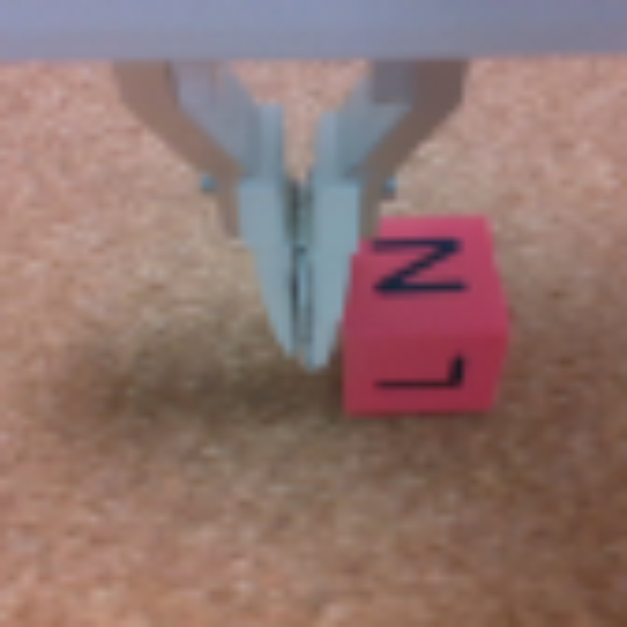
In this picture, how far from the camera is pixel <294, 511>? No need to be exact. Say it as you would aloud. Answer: eighteen centimetres
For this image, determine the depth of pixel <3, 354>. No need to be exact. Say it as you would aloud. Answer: twenty-one centimetres
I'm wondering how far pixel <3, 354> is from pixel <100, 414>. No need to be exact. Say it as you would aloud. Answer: four centimetres
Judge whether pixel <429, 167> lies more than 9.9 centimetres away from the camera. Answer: yes
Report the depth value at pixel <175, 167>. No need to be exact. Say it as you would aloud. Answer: twenty-five centimetres
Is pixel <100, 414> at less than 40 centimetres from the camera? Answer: yes
